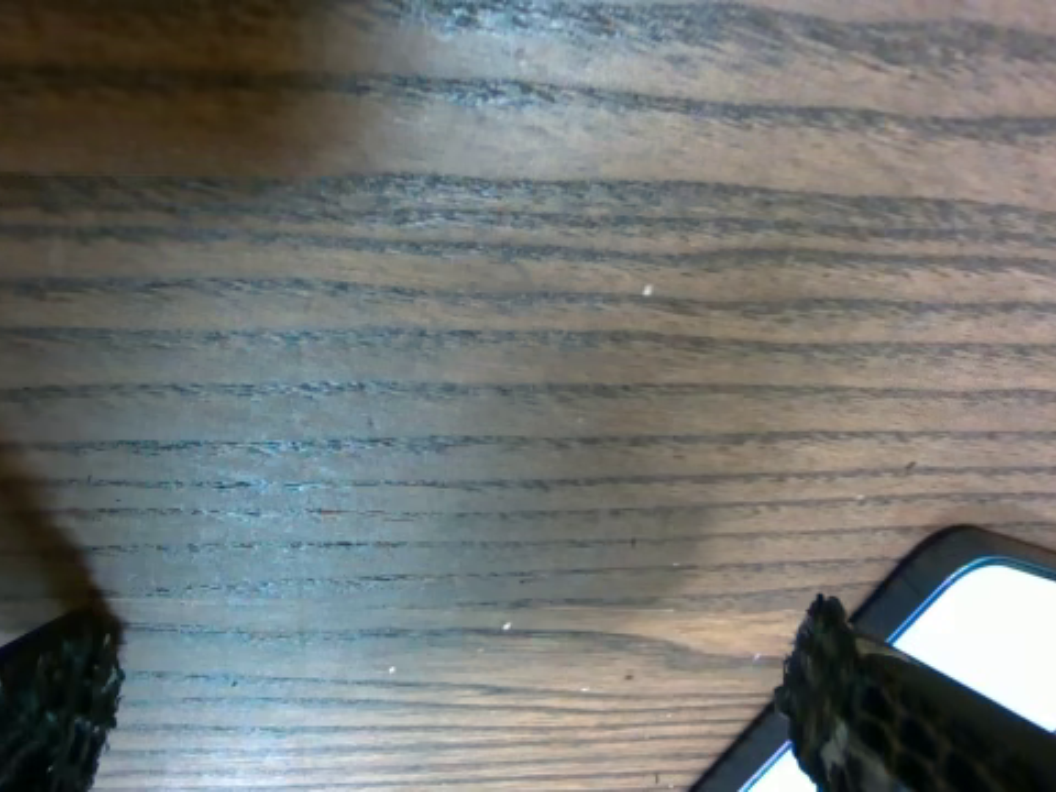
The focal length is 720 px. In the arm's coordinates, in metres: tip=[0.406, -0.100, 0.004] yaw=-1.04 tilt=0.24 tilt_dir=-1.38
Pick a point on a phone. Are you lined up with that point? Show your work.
Phone: pixel (1030, 625)
Spot straight below the gripper: (439, 586)
Offset right in the picture: about 0.113 m
Offset up in the picture: about -0.027 m
Picture right, in the arm's axes = (cos(yaw), sin(yaw)) = (cos(-1.04), sin(-1.04)) = (0.506, -0.862)
Picture up, in the arm's axes = (-sin(yaw), cos(yaw)) = (0.862, 0.506)
Move = offset right * picture right + offset up * picture up = 0.113 * (0.506, -0.862) + (-0.027) * (0.862, 0.506) = (0.034, -0.111) m
Target = tip + move = (0.406, -0.100) + (0.034, -0.111) = (0.440, -0.211) m
Distance to move = sqrt(0.034^2 + (-0.111)^2) = 0.116 m
Lined up (within 0.02 m)? 0.116 >= 0.02, so no
